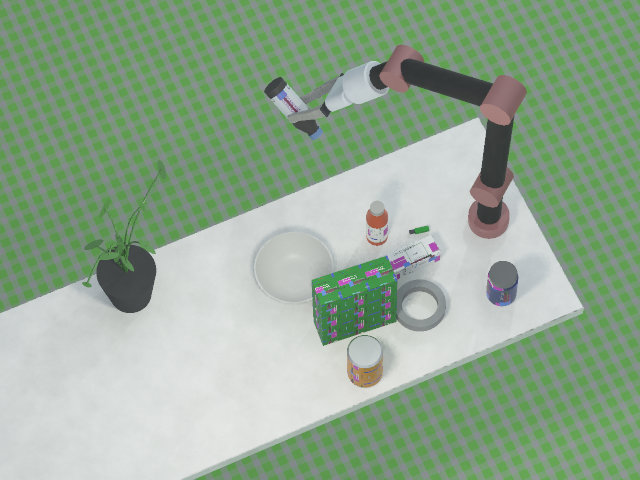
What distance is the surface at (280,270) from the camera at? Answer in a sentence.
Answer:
From the viewpoint of this photo, the surface at (280,270) is 5.48 m away.
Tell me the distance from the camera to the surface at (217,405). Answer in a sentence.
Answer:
The surface at (217,405) has a depth from the camera of 5.35 m.
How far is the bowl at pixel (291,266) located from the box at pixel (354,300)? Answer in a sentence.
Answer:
The box at pixel (354,300) lies at a distance from the bowl at pixel (291,266) of about 0.27 m.
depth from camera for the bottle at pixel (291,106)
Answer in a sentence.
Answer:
Looking through the camera, the bottle at pixel (291,106) is about 5.51 m away.
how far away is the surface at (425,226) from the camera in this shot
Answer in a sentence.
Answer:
The scene depth at the surface at (425,226) is 5.51 m.
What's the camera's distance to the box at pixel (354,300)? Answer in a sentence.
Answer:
In this image, the depth of the box at pixel (354,300) is roughly 5.26 m.
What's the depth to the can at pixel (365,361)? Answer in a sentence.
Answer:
The can at pixel (365,361) lies at roughly 5.27 m from the camera.
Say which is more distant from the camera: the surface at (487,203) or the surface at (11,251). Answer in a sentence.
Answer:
Of the two, the surface at (487,203) and the surface at (11,251), the farther is the surface at (11,251).
